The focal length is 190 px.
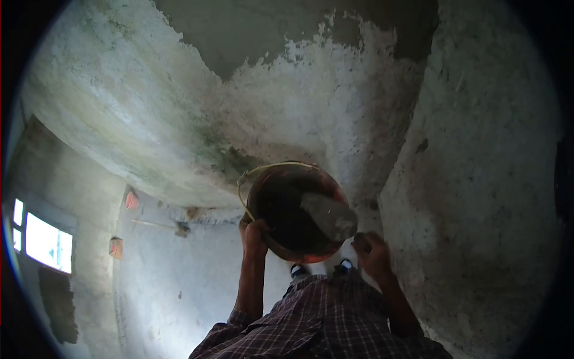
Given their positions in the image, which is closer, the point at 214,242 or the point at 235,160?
the point at 235,160

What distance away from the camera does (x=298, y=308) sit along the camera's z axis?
299 millimetres

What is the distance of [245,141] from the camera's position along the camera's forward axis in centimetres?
70.4

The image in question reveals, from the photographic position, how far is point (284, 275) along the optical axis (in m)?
1.287

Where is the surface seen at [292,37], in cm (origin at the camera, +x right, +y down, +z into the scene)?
(1.2, -33.4, 32.7)

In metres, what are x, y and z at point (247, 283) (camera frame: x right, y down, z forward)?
(-0.090, 0.231, 0.373)

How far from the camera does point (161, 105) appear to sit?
498mm

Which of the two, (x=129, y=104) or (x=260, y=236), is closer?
(x=260, y=236)

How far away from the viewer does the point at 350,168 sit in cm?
86.7

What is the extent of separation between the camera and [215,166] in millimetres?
899

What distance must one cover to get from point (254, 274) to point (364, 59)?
0.585 m

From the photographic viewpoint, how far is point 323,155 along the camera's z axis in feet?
2.540

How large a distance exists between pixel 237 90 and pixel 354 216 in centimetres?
47.4

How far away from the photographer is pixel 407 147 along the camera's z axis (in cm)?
61.4

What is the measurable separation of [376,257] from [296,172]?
1.082 ft

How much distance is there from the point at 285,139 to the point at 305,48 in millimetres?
374

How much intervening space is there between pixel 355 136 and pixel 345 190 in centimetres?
52.9

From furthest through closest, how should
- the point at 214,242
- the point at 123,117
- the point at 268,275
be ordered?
the point at 214,242, the point at 268,275, the point at 123,117

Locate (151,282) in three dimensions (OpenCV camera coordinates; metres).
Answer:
(-1.645, 1.209, 1.524)

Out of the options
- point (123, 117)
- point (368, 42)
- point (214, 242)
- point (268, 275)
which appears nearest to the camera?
point (368, 42)

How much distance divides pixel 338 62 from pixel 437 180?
434 mm

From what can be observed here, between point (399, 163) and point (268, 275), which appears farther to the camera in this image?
point (268, 275)

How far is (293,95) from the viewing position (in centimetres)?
49.3
